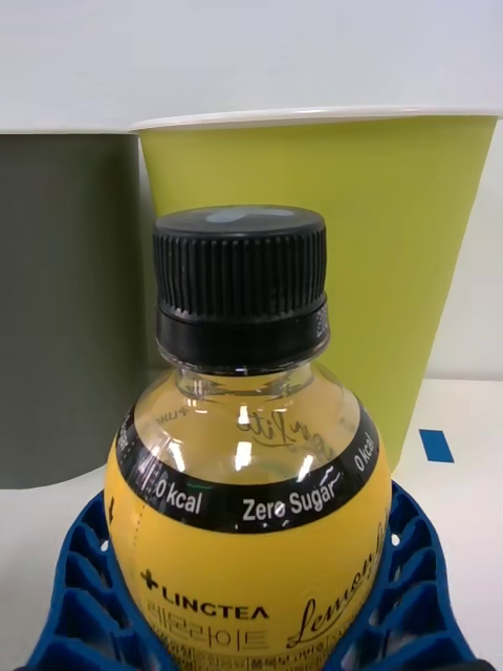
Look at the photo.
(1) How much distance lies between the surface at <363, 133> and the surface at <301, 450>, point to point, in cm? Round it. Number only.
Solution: 13
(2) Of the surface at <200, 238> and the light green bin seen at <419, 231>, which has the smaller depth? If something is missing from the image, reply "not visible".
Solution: surface at <200, 238>
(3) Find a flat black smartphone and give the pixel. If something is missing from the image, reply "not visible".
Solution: not visible
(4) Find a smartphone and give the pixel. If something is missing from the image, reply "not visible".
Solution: not visible
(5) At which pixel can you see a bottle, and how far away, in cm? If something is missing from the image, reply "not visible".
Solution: <246, 503>, 8 centimetres
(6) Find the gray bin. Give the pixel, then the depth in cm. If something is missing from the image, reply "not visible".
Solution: <63, 304>, 24 centimetres
